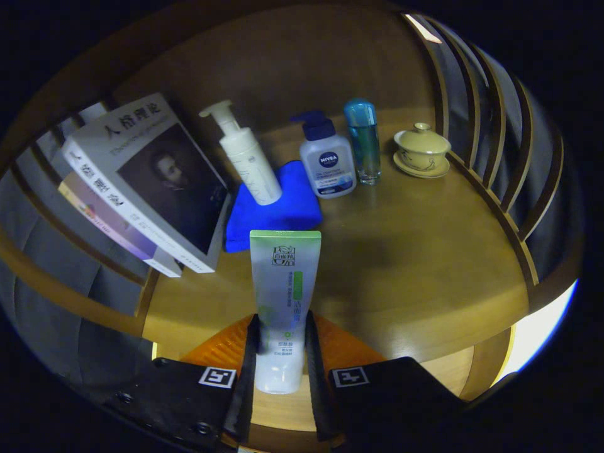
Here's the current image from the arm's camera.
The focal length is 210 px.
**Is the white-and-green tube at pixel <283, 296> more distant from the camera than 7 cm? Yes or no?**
yes

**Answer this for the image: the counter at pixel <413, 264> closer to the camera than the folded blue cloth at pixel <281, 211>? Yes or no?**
yes

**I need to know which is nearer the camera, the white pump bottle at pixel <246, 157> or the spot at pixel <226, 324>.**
spot at pixel <226, 324>

